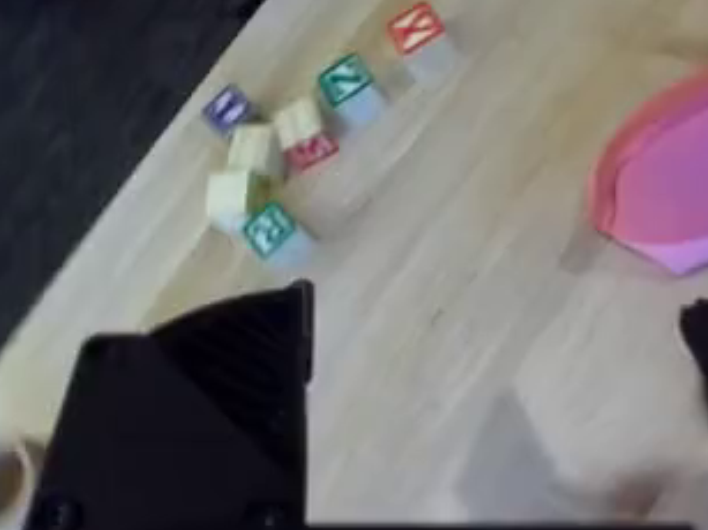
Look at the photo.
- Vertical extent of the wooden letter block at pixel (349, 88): 32 mm
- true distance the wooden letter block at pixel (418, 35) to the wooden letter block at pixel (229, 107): 136 mm
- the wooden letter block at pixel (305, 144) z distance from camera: 537 mm
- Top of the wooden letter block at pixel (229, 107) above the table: 34 mm
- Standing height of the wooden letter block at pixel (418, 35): 32 mm
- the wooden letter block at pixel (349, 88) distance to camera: 531 mm
